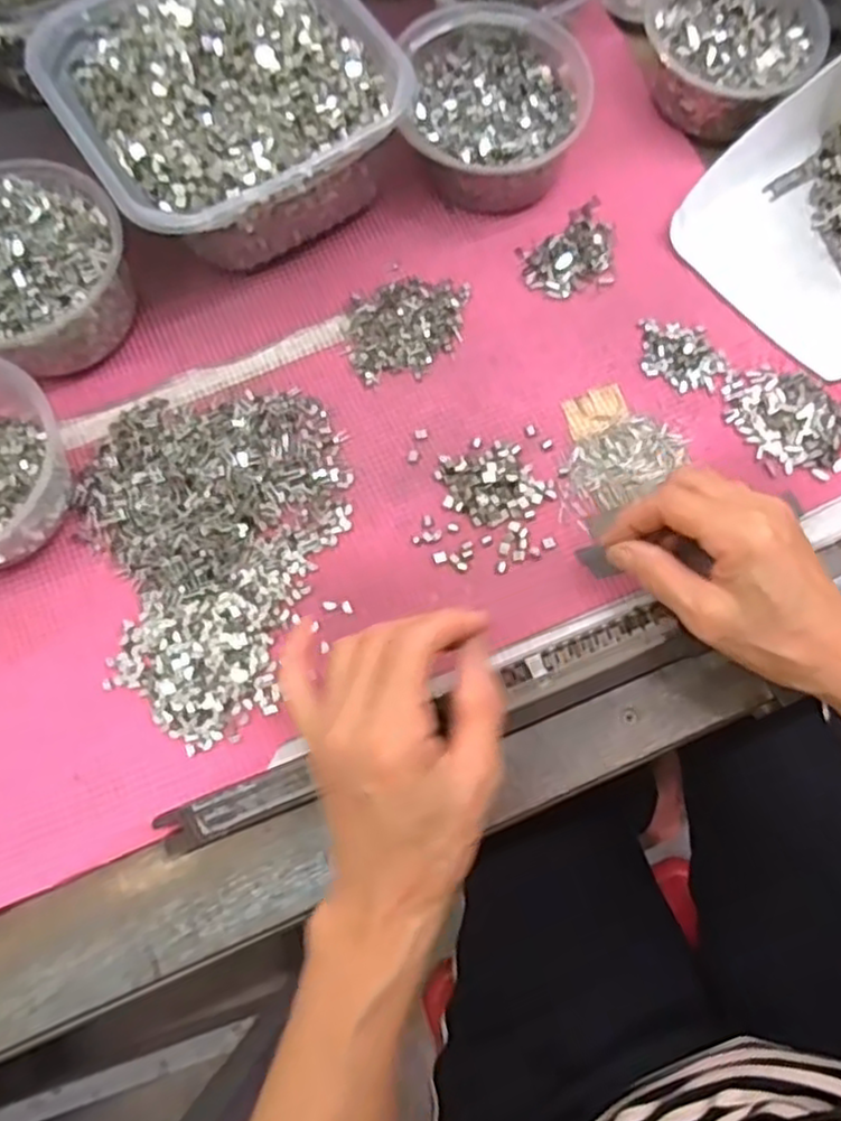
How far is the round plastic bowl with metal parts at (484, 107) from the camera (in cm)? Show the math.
Edge pixels: (495, 2), (495, 214)
Physical span ≈ 12.8 cm
Span in pixels = 214 - 2 = 212 px
Focal length ≈ 780 px
Distance from the camera = focal length × physical span / span in pixels = 780 × 12.8 / 212 = 47.1 cm
